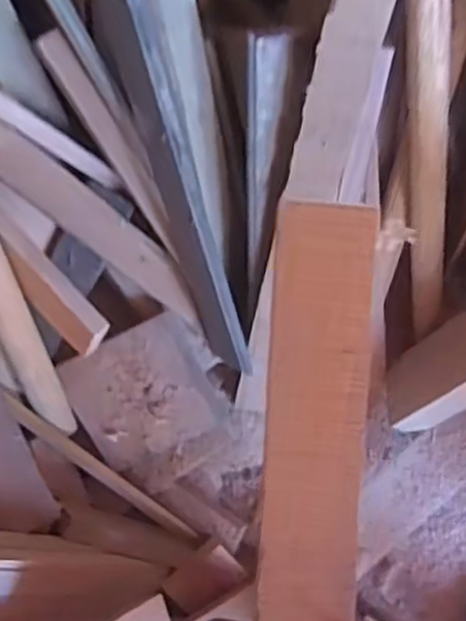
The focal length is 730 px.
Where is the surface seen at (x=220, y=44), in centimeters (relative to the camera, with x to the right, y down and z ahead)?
(-0.9, -29.9, 92.1)

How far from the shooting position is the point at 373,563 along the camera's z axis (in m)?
1.186

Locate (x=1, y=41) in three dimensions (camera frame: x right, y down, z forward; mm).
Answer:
(-267, -306, 971)

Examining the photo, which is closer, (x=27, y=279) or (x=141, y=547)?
(x=27, y=279)

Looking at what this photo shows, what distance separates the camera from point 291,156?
34.33 inches

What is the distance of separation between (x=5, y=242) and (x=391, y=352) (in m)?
0.598

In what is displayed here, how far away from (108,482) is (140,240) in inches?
14.69

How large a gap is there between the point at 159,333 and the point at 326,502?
0.670 metres

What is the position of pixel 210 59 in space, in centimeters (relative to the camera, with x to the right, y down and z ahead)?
(-2.0, -28.2, 91.7)

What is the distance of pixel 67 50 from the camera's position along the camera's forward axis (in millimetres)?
953

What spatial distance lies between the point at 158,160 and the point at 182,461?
1.478 ft

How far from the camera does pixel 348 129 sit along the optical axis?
0.854 meters

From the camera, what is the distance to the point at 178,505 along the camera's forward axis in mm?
1150

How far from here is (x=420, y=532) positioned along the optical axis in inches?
47.72

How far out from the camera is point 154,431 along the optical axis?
1.082 metres

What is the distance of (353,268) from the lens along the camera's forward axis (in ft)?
1.440

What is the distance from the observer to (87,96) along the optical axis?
0.985 m

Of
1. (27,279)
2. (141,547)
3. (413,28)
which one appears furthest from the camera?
(141,547)

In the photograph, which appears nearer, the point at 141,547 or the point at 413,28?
the point at 413,28

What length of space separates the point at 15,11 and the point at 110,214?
24.2cm

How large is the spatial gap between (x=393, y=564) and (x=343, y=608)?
867mm

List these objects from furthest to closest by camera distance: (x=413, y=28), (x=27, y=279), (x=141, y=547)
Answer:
(x=141, y=547)
(x=27, y=279)
(x=413, y=28)

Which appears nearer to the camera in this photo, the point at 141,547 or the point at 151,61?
the point at 151,61
